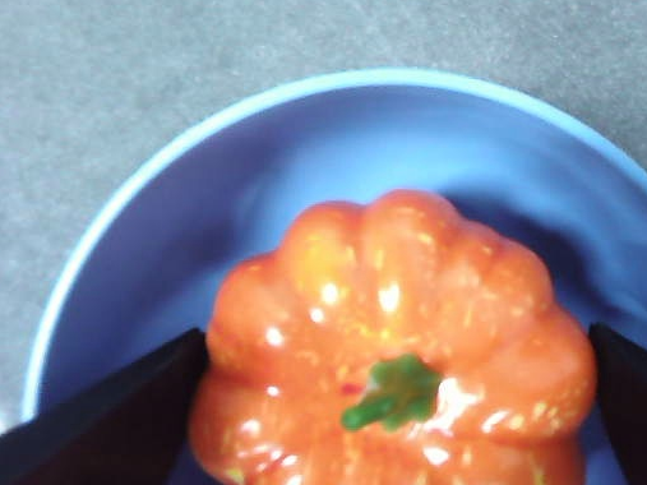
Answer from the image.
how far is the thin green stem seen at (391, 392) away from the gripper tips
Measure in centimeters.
3.1 centimeters
